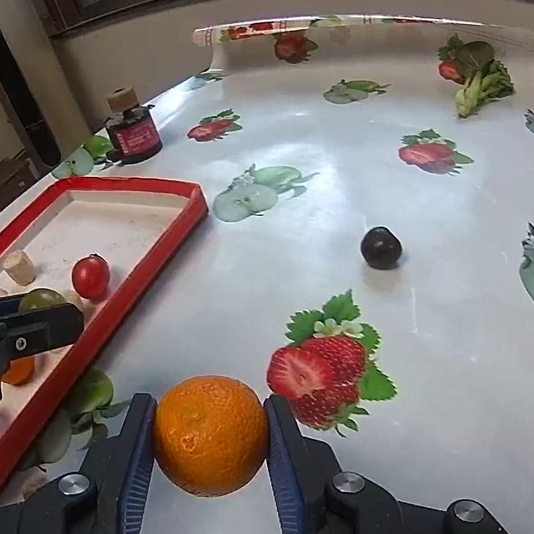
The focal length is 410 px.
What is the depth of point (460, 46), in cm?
42.7
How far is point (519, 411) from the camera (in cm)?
17.1
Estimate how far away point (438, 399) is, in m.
0.194
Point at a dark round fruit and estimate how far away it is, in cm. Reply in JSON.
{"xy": [380, 248], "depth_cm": 25.4}
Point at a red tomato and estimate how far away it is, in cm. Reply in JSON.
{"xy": [90, 275], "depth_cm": 31.0}
